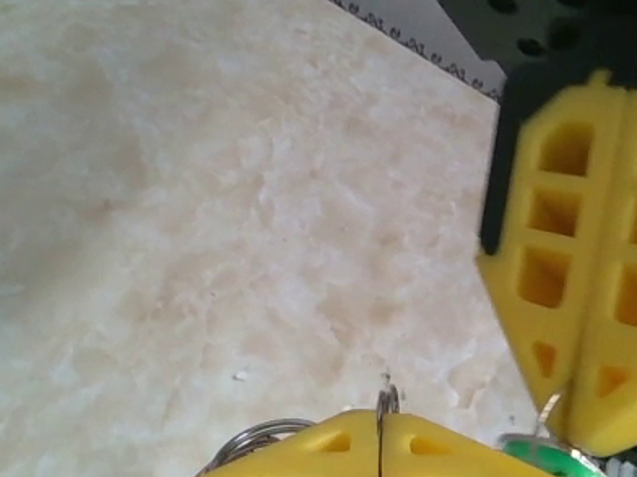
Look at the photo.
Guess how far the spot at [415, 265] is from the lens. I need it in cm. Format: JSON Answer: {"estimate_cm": 51.8}
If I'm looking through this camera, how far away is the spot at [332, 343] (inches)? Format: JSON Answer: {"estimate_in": 17.7}
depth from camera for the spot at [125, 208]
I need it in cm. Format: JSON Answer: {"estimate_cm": 46.4}
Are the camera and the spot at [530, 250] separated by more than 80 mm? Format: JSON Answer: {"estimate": true}
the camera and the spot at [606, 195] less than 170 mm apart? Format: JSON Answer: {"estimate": true}
